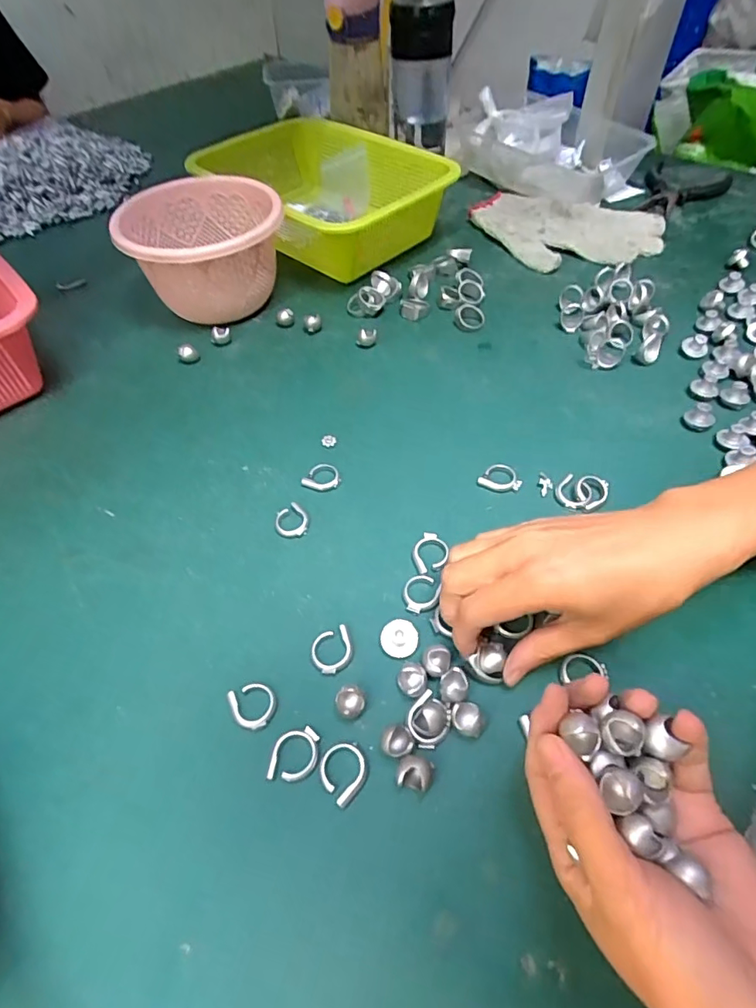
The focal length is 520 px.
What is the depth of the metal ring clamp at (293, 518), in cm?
35.3
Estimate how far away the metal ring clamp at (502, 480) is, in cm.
36.6
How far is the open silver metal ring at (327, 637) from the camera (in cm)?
29.3
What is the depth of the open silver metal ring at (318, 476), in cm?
37.6
